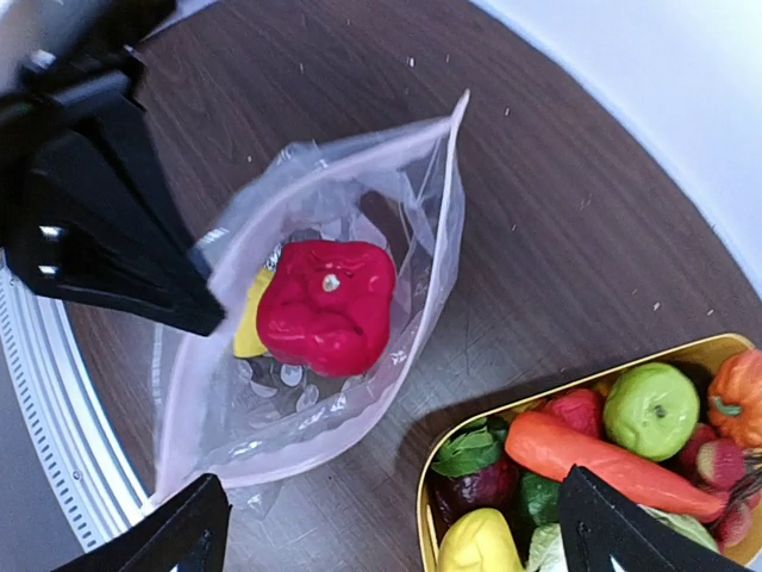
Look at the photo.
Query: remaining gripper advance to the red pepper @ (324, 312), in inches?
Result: About 4.5 in, forward only.
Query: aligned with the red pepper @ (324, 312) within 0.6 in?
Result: no
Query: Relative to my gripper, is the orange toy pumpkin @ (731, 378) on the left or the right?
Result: Easy: right.
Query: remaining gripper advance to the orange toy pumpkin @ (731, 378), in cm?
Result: Close to 11.3 cm.
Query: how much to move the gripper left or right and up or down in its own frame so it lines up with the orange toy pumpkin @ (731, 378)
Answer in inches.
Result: Shift 10.2 in right and 2.7 in down.
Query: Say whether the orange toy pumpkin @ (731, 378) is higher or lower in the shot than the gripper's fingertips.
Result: In the shot, the orange toy pumpkin @ (731, 378) appears higher than the gripper's fingertips.
